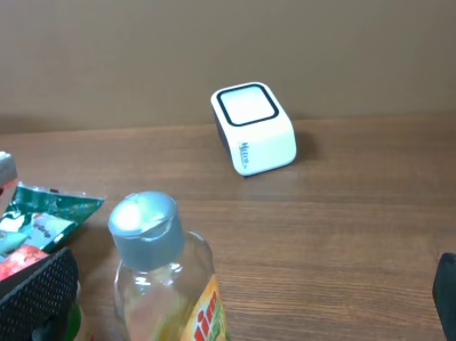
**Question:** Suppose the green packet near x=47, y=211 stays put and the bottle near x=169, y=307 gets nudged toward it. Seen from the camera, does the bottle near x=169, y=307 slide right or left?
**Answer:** Left.

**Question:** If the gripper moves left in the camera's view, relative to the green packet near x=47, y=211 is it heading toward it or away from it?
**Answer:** Toward it.

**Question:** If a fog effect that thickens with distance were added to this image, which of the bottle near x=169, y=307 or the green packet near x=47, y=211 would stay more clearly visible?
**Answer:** The bottle.

